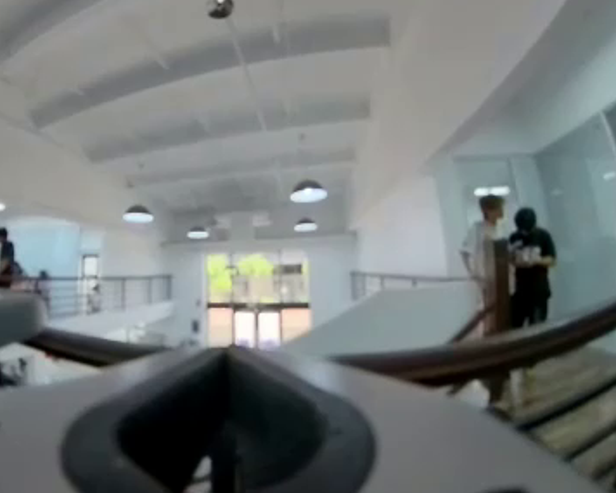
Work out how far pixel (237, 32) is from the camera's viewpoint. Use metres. That's 2.395 metres.
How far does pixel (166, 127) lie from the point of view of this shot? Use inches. Close to 153.4 inches.
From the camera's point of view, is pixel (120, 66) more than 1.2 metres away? Yes.
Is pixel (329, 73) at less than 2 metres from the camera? No.
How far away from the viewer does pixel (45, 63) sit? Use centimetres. I'd say 168.6 centimetres.
